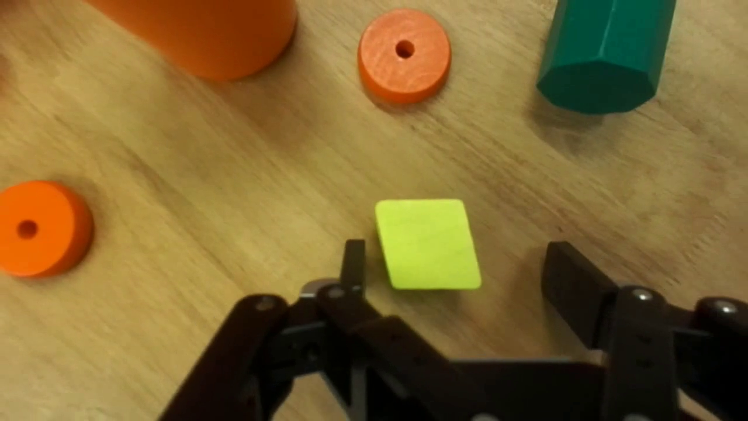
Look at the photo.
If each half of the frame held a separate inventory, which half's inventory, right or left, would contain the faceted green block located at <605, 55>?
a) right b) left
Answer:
a)
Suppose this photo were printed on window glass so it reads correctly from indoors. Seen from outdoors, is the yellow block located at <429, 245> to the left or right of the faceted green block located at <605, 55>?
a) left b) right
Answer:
b)
